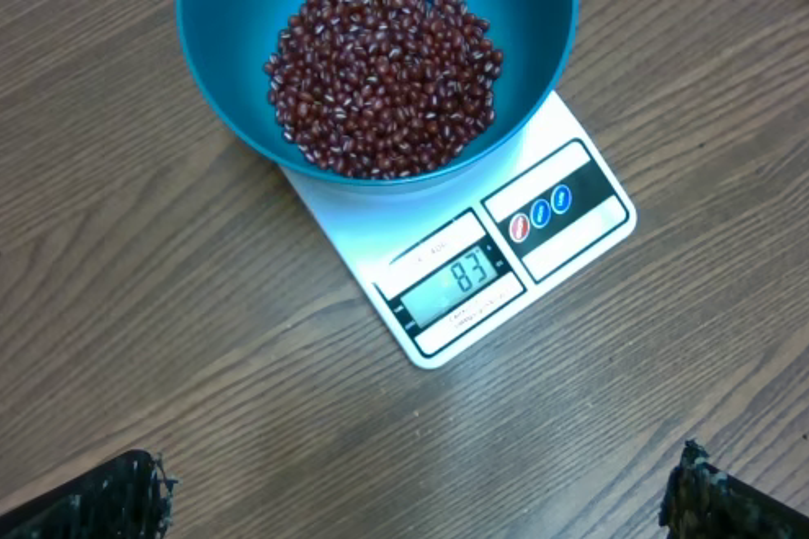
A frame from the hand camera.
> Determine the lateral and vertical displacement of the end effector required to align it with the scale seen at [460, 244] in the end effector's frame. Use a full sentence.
It's 0.9 inches right and 1.2 inches down in the gripper's frame.
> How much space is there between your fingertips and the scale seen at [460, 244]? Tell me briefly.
I'd put it at 8.1 inches.
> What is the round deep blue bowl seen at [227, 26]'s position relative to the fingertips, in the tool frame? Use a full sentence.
The fingertips need to go 3.6 inches left, 3.0 inches up and 8.2 inches forward.
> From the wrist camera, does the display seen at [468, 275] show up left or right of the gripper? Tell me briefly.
I'm going with right.
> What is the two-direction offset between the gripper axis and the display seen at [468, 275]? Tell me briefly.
Move the gripper 1.0 inches right and 1.8 inches down.
